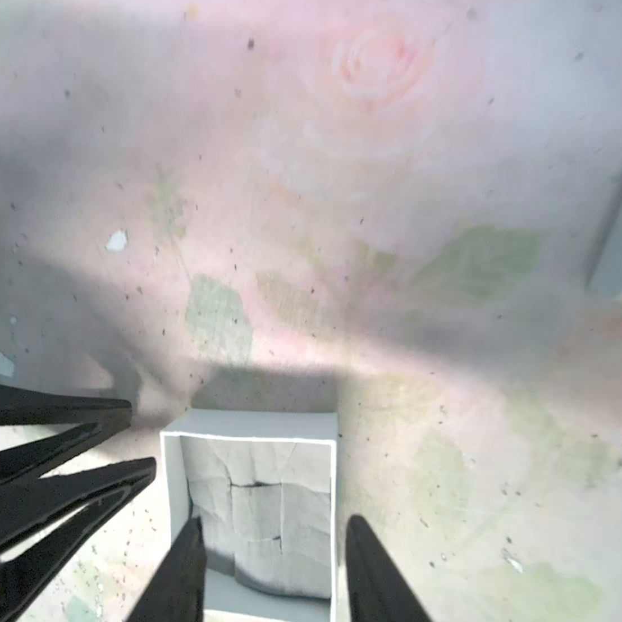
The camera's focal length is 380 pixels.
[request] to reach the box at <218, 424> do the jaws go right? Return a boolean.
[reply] False
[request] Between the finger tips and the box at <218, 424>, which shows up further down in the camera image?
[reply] The finger tips.
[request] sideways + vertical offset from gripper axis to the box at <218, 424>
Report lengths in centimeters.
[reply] Left 2.2 cm; down 2.7 cm.
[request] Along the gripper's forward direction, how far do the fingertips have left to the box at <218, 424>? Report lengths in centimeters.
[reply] 6.7 cm.
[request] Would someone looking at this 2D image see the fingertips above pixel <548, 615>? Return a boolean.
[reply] True.
